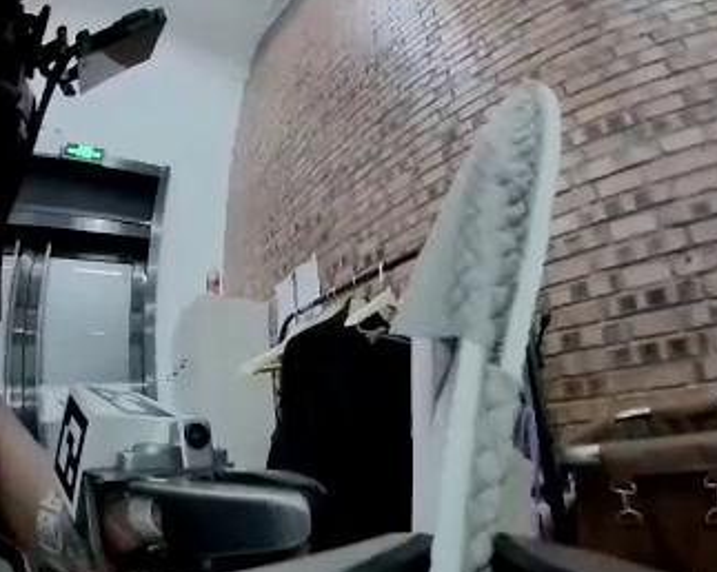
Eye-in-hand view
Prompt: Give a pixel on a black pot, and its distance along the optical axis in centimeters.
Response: Can't see any black pot

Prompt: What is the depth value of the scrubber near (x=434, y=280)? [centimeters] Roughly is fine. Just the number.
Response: No scrubber in view

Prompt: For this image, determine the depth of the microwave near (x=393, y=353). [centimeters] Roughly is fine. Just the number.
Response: Microwave not visible

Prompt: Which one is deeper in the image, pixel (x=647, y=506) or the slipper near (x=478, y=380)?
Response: pixel (x=647, y=506)

